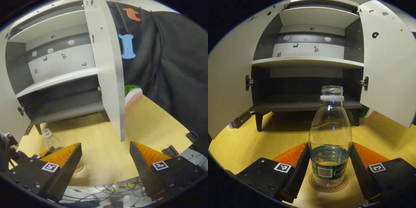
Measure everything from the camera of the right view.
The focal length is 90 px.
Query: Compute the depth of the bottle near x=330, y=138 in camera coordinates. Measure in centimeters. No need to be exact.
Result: 10 cm, roughly.
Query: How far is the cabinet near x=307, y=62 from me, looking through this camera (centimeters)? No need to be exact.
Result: It's about 33 cm away.
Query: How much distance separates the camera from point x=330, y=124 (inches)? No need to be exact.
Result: It's roughly 4 in from the lens.
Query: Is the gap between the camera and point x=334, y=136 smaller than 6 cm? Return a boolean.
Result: False
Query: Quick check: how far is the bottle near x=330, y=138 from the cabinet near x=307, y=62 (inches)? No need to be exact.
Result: That's roughly 13 in.
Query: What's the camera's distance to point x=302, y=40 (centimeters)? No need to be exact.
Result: Somewhere near 48 cm.
